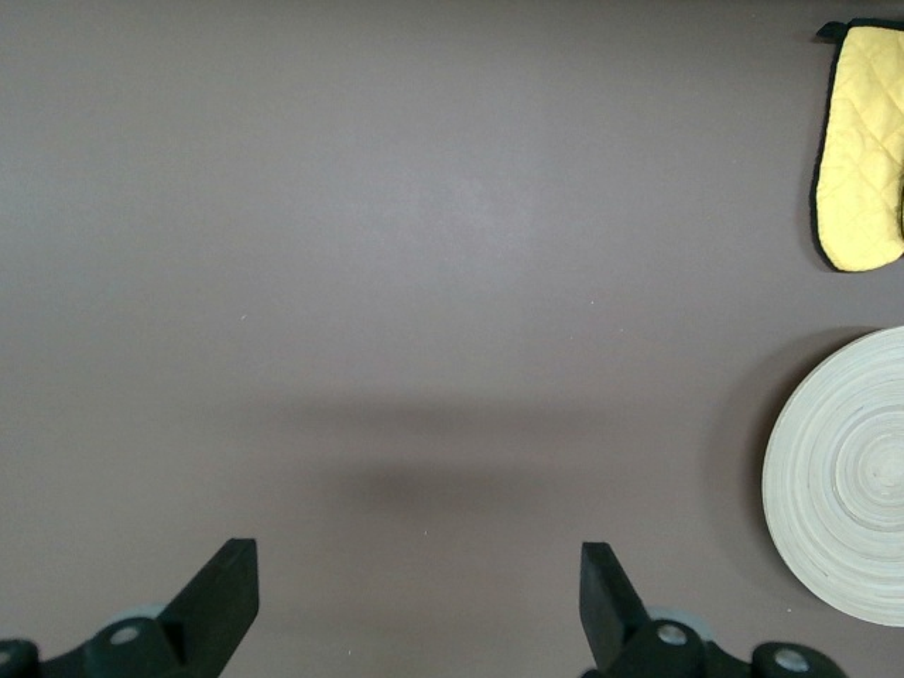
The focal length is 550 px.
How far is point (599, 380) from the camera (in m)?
0.537
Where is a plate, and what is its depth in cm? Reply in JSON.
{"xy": [834, 472], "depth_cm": 53.4}
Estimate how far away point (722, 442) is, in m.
0.546
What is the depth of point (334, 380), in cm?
53.4
